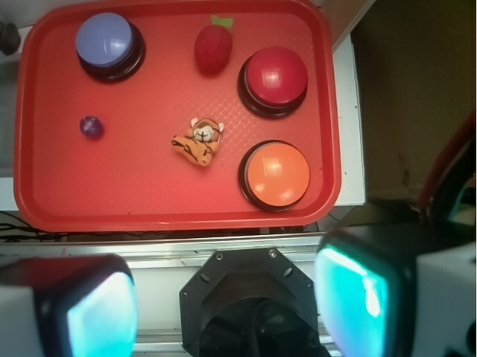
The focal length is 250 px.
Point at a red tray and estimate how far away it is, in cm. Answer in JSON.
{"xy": [148, 201], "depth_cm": 29.9}
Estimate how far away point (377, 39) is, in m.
0.295
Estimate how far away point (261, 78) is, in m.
0.280
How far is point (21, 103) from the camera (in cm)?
29.0
